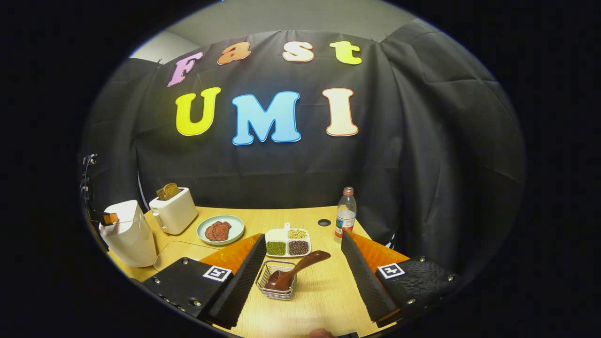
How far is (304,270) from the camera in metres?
0.325

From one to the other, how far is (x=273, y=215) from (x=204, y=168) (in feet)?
1.568

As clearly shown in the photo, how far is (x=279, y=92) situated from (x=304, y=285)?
0.882 metres

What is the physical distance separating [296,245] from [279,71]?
92.3 centimetres

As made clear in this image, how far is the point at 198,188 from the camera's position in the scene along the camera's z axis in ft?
2.384

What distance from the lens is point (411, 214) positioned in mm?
550

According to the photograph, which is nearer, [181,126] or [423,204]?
[423,204]

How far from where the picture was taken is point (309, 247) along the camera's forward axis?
42.0cm

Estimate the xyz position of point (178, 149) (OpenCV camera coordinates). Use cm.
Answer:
(-74.3, -14.6, 66.7)

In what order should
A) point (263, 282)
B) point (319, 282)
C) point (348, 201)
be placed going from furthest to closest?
point (348, 201)
point (319, 282)
point (263, 282)

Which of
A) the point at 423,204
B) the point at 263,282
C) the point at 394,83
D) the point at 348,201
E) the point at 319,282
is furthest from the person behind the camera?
the point at 394,83

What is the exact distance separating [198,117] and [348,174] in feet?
2.967

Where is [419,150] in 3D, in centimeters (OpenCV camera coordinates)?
(54.1, -10.7, 53.1)

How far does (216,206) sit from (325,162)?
677mm

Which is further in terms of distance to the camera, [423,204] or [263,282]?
[423,204]

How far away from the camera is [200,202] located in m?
0.742

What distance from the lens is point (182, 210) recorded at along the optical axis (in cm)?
47.6

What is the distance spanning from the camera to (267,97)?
668 millimetres

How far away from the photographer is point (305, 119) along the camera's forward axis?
0.696 metres

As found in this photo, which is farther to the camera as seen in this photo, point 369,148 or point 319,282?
point 369,148

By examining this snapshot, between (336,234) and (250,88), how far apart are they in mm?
853

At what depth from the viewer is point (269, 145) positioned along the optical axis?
0.711m

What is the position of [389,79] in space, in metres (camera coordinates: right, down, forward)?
(0.520, -0.623, 0.614)
